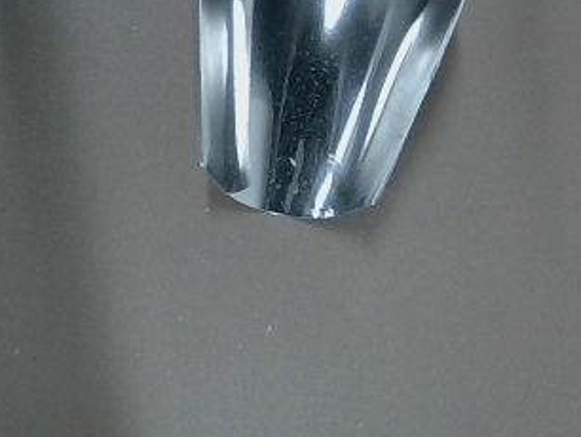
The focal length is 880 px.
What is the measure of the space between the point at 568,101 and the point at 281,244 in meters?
0.13

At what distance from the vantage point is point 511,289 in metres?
0.36

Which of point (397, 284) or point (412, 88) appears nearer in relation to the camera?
point (412, 88)

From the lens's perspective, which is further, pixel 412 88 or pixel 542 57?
pixel 542 57

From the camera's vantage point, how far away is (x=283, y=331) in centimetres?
35.2

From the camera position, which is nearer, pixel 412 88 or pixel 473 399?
pixel 412 88

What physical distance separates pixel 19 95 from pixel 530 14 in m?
0.20

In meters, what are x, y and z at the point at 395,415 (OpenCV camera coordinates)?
(0.042, 0.079, 0.356)

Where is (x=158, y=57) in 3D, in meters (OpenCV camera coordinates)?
(-0.052, -0.063, 0.345)

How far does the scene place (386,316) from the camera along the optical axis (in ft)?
1.16

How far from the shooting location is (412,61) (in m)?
0.33

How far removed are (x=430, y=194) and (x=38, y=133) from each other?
157 mm

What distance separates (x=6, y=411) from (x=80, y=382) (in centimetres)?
3.2

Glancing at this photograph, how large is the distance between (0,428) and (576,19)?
28.1cm

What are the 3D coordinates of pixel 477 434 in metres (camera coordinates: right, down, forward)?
(0.075, 0.087, 0.358)

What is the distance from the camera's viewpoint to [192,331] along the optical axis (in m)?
0.35

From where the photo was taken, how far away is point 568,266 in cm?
35.9

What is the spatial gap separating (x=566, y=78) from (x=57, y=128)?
203 millimetres

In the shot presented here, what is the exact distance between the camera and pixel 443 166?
354 mm

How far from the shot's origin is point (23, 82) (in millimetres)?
342

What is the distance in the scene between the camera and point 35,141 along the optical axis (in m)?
0.34
